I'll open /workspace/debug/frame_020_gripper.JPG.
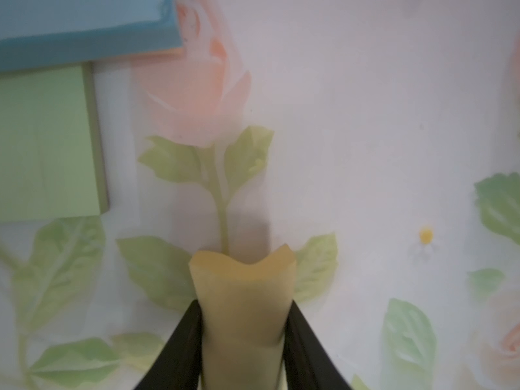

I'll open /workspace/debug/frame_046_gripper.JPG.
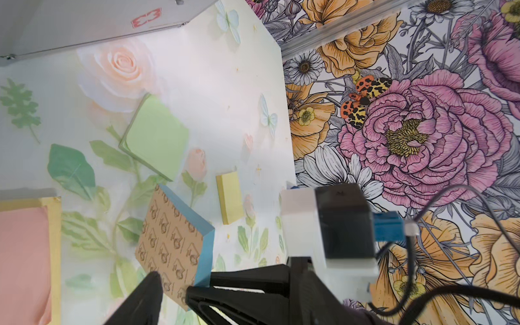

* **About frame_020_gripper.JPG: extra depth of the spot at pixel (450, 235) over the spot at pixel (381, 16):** 2.7 cm
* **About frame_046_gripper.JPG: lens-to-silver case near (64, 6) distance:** 12.1 cm
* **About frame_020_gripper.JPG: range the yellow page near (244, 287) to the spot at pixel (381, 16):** 11.6 cm
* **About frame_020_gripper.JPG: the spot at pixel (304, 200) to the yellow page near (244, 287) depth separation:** 2.8 cm
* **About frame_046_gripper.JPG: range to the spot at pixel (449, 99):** 62.6 cm
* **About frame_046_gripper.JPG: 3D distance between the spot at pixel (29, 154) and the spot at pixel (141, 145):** 9.8 cm
